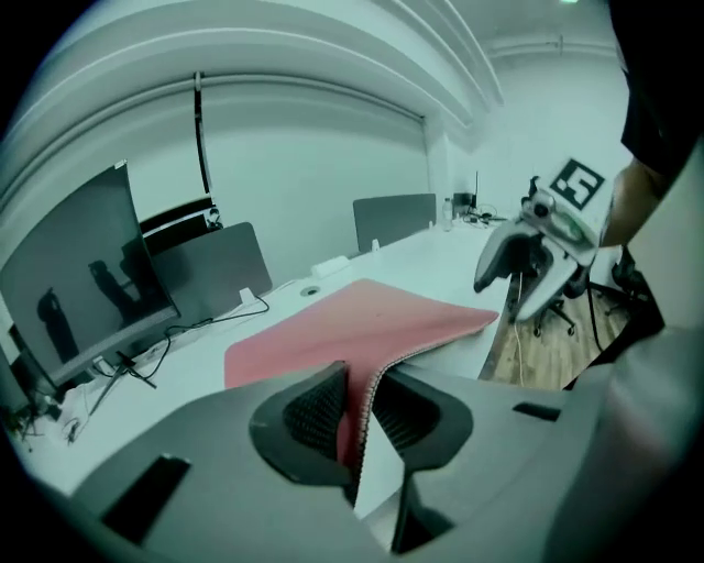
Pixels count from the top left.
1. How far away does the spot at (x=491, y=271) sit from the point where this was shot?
17 centimeters
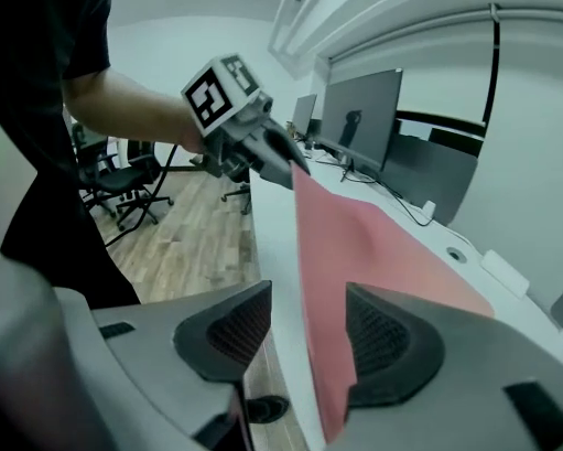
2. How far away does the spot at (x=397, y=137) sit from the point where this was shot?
53 centimeters
